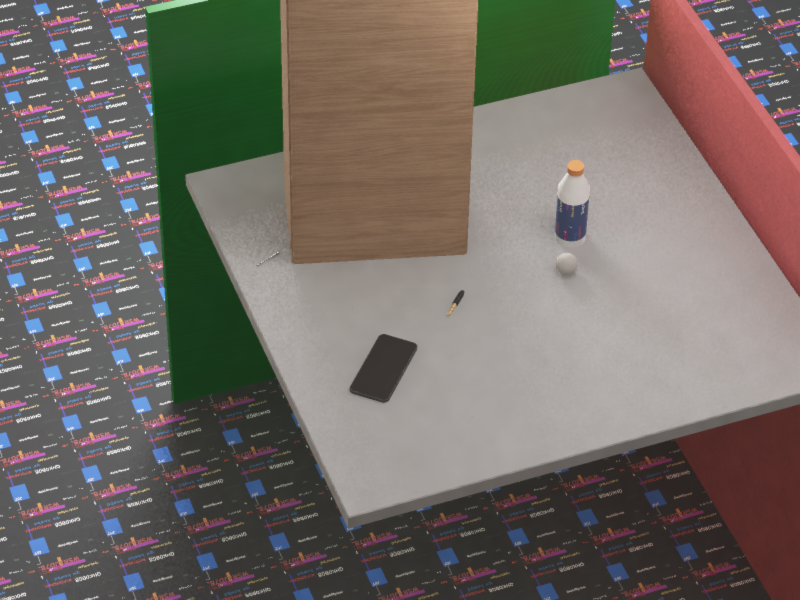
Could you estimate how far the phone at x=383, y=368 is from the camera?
About 15.0 feet
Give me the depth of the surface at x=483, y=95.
About 17.3 feet
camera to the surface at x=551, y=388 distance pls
About 14.9 feet
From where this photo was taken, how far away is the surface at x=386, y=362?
About 15.0 feet
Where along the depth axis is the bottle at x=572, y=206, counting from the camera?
About 15.5 feet
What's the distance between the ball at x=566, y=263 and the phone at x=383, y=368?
About 1.3 feet
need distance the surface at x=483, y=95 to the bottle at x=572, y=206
About 2.1 feet
